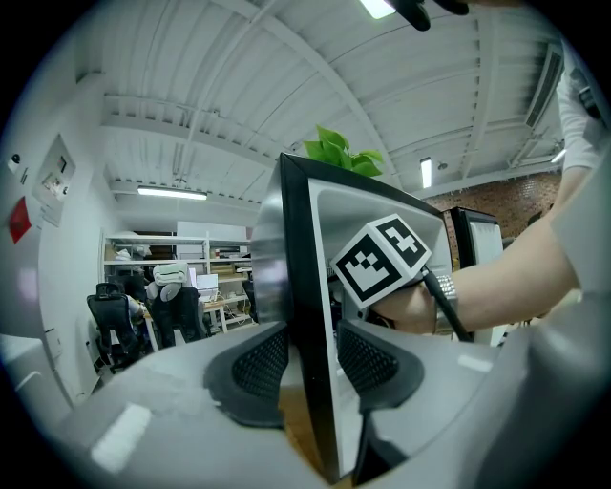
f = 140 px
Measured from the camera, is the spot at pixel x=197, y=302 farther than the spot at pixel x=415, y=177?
no
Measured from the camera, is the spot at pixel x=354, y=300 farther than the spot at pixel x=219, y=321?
no
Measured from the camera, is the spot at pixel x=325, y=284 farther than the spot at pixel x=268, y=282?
no
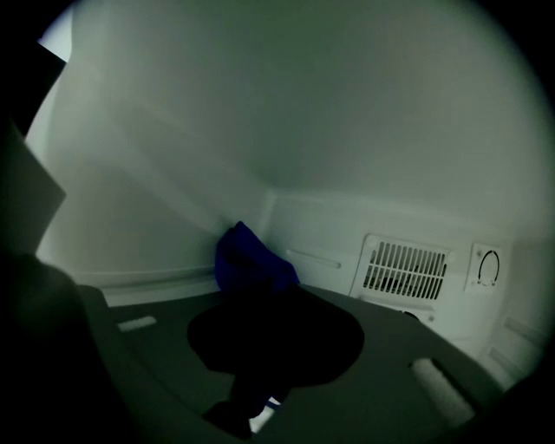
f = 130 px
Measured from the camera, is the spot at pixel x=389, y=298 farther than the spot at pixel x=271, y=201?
no
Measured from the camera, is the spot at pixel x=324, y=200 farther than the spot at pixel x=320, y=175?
yes
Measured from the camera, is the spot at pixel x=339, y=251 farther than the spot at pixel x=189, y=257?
yes
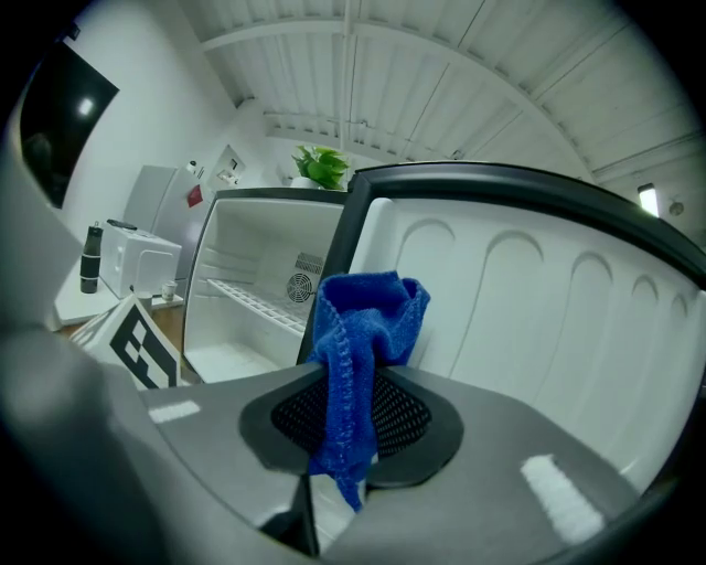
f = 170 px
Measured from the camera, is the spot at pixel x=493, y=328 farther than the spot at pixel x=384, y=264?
no
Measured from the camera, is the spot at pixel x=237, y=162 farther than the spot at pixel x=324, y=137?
no
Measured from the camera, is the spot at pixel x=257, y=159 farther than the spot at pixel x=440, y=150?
yes
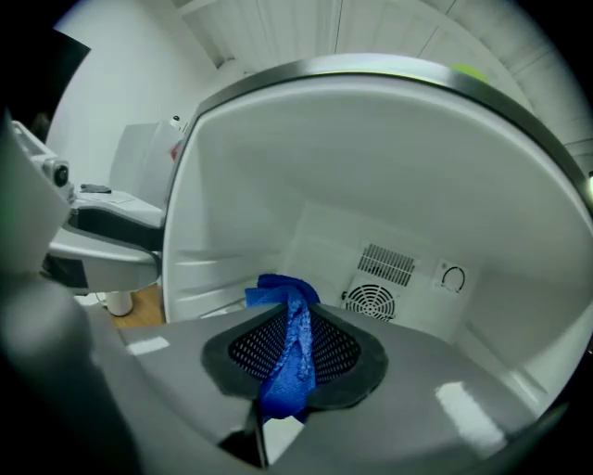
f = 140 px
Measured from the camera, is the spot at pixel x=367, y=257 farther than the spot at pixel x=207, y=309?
yes
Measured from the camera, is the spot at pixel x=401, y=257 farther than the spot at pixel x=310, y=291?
yes
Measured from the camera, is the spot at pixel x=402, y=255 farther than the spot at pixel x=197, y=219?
yes
